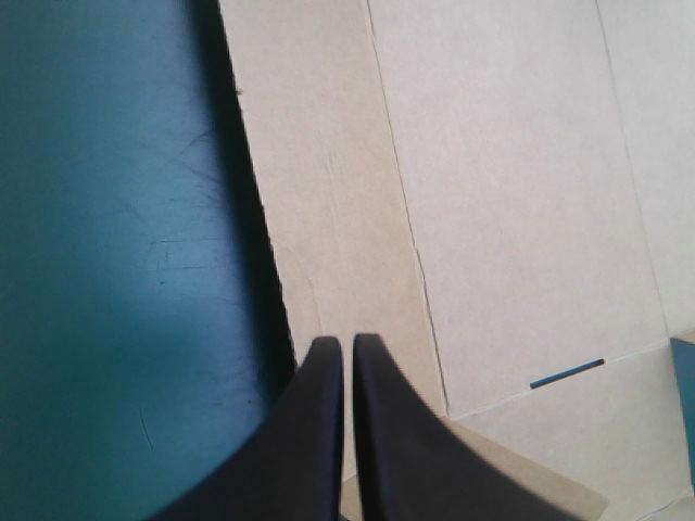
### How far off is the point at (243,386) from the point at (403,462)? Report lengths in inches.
7.9

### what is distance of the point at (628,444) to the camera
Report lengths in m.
0.345

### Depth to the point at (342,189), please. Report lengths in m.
0.285

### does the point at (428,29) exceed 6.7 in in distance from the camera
yep

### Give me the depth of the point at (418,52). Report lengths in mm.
312

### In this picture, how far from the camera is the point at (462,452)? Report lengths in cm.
7.3

